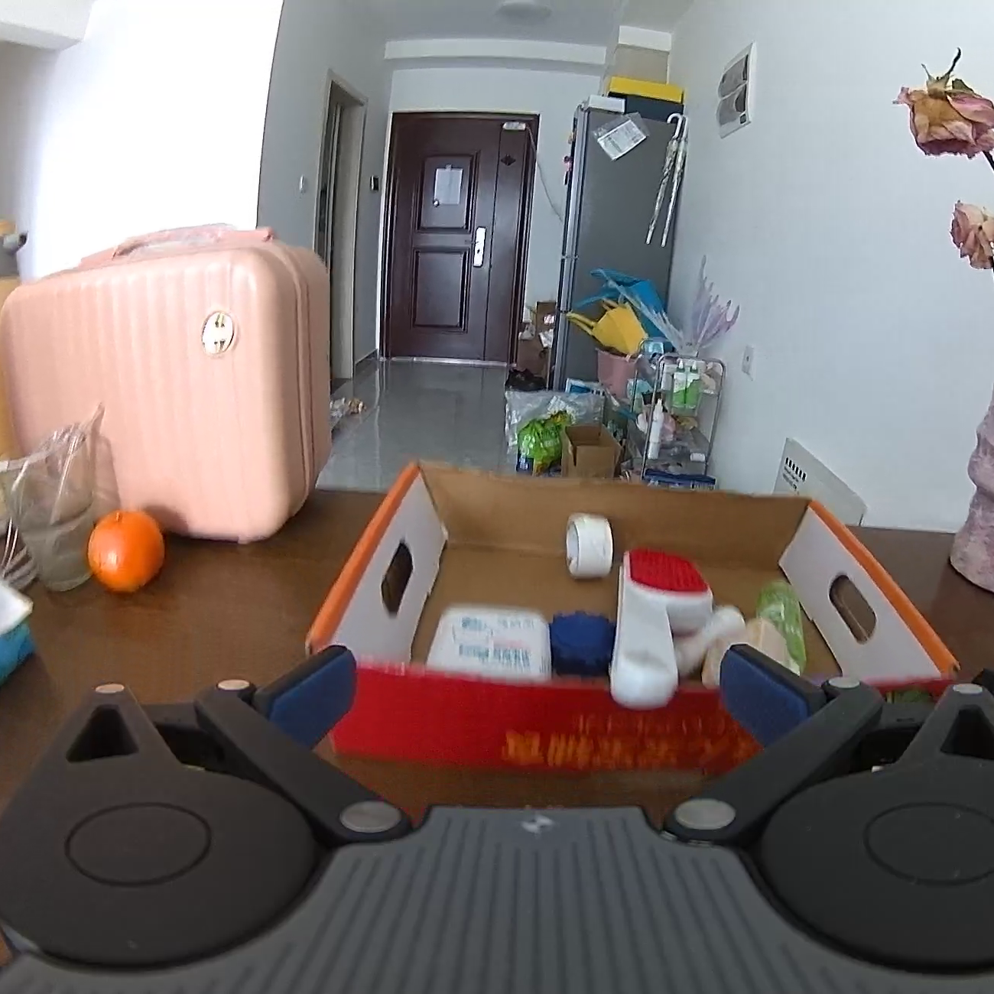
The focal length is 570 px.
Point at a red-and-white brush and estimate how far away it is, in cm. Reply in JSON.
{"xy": [654, 612], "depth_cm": 28.3}
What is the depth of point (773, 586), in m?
0.382
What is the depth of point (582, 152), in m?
2.438
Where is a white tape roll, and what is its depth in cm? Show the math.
Pixel: (589, 541)
Edge pixels: (590, 514), (590, 579)
Span in the image = 579 - 514 = 65 px
True span ≈ 4.7 cm
Distance from the camera = focal length × true span / span in the image = 570 × 4.7 / 65 = 41.2 cm
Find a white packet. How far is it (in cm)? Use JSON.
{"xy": [490, 641], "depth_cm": 28.5}
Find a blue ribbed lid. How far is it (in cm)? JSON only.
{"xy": [582, 641], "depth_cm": 33.4}
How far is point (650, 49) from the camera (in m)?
2.603
